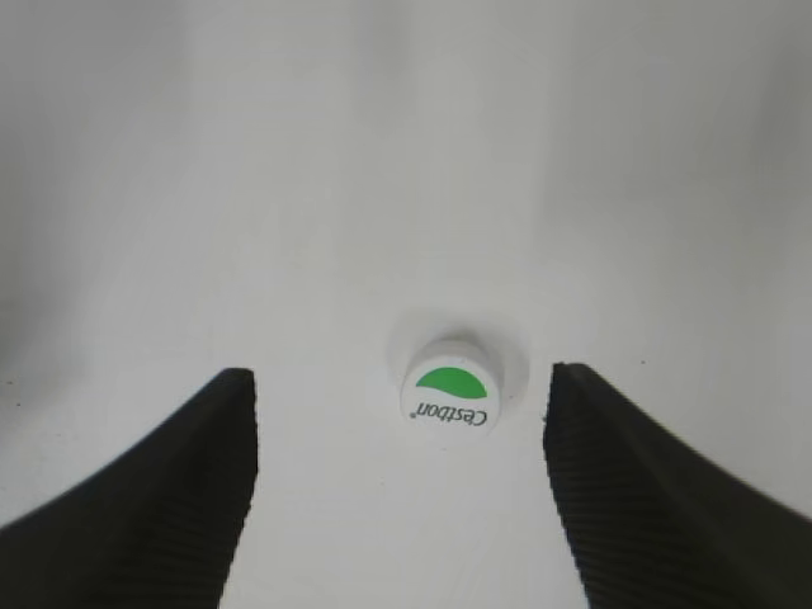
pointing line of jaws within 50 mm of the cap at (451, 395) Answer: yes
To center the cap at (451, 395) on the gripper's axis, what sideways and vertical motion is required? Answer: Go 0.6 in to the right and 1.3 in down.
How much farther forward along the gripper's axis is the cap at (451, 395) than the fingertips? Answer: Still 2.1 in.
